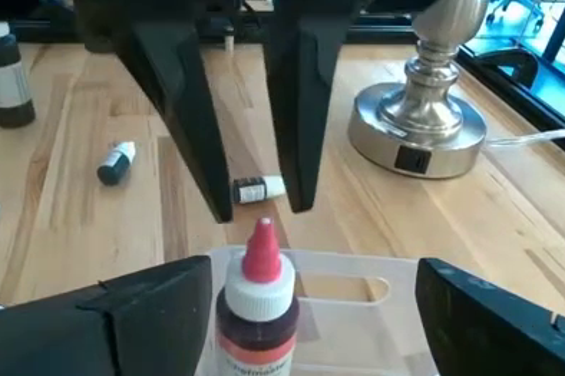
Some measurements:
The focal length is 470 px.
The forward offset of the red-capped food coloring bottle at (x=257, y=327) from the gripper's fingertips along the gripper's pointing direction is 5.5 centimetres.
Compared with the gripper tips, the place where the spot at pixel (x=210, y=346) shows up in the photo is lower.
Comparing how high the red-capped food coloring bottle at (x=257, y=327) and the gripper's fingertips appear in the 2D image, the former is lower.
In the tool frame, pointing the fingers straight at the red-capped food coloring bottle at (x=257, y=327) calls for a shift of 1.8 centimetres to the left and 5.5 centimetres down.
